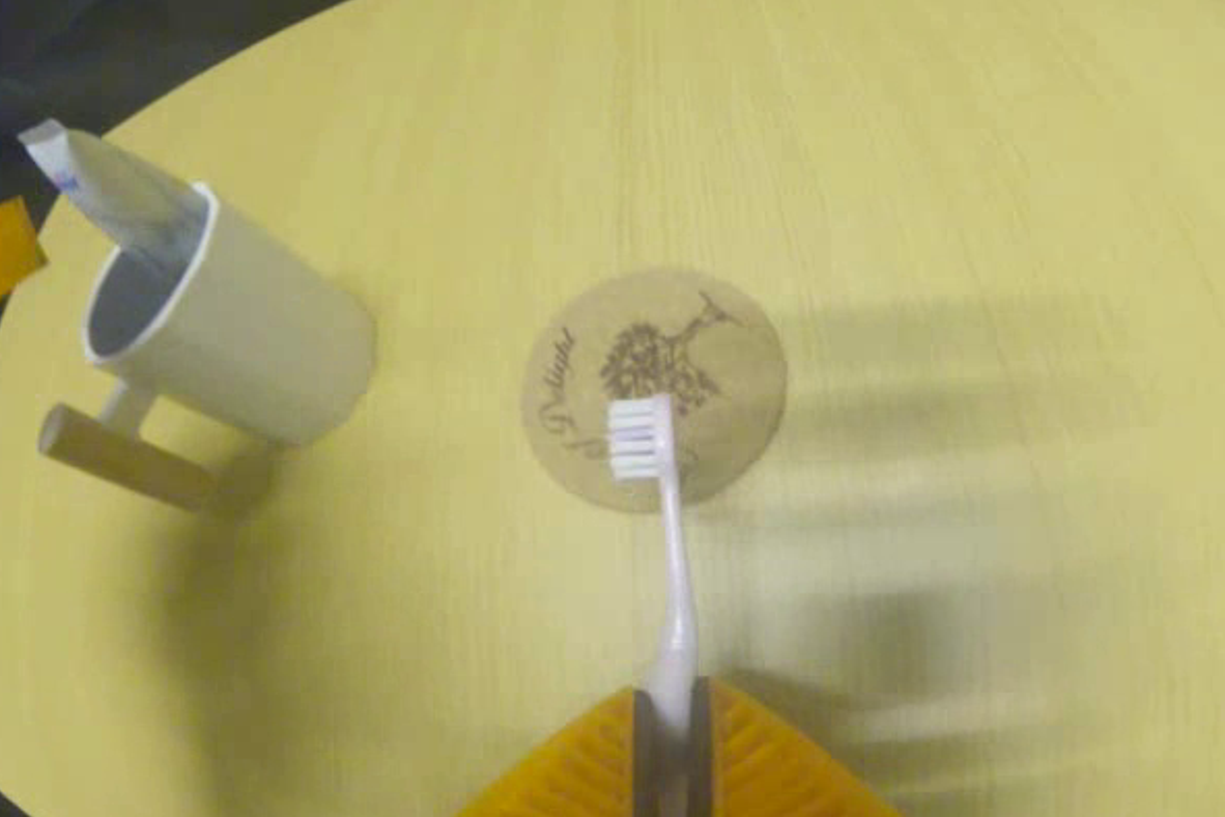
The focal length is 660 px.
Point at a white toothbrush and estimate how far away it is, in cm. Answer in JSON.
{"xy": [641, 417], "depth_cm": 17.1}
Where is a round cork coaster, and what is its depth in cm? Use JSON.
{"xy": [660, 334], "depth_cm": 24.6}
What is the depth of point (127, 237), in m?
0.17
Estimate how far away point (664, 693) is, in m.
0.15
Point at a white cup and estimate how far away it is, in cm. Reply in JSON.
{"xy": [237, 341], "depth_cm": 20.2}
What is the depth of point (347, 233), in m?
0.31
